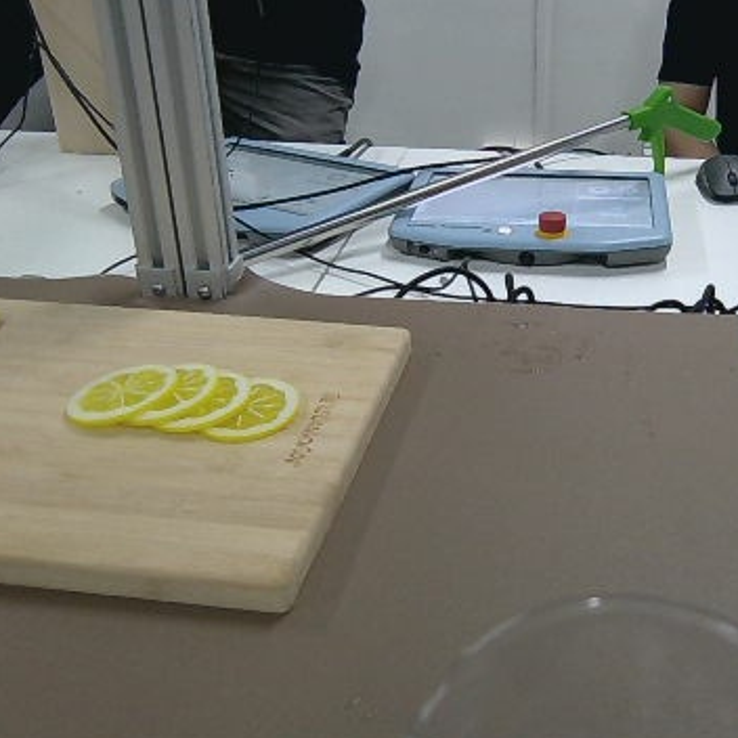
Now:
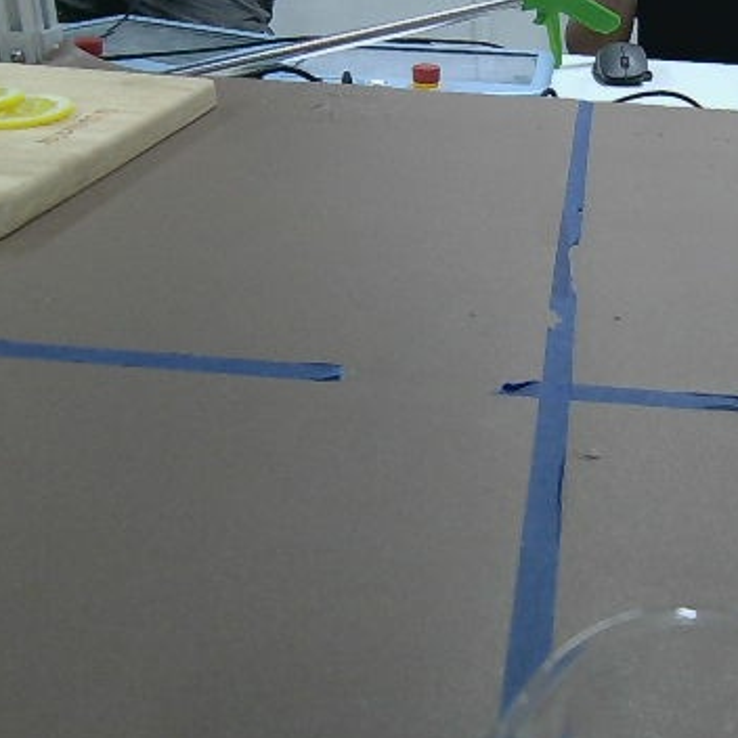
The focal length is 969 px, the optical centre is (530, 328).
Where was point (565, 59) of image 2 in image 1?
[666, 168]
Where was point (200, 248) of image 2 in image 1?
[478, 610]
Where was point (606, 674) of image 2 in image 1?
out of view
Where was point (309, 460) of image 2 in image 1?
out of view
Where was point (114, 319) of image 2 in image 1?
out of view
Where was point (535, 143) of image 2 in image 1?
[736, 398]
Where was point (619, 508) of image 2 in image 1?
out of view
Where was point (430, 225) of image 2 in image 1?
[684, 555]
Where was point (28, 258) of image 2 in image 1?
[325, 641]
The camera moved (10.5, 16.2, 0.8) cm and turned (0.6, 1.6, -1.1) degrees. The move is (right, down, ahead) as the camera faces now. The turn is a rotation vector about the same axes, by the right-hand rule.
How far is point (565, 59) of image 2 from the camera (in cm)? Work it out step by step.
Same point in image 1: (666, 168)
Lens distortion: small
Corrected for the turn = (666, 168) rotated by (-0.6, -1.6, 1.1) degrees = (641, 181)
Shift in y = 181 - 59 = 122 px
Pixels from centre = 181 - 328 = -147 px
Depth = (focal length * move down - pixels from centre * move ahead) / shift = (969 * 16.2 - (-147) * 0.8) / 122 = (15697.8 - (-117.6)) / 122 = 15815.4 / 122 = 129.6 cm
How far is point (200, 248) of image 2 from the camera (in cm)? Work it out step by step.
Same point in image 1: (478, 610)
Lens distortion: small
Corrected for the turn = (478, 610) rotated by (-0.6, -1.6, 1.1) degrees = (445, 620)
Shift in y = 620 - 248 = 372 px
Pixels from centre = 620 - 328 = 292 px
Depth = (focal length * move down - pixels from centre * move ahead) / shift = (969 * 16.2 - 292 * 0.8) / 372 = (15697.8 - 233.6) / 372 = 15464.2 / 372 = 41.6 cm
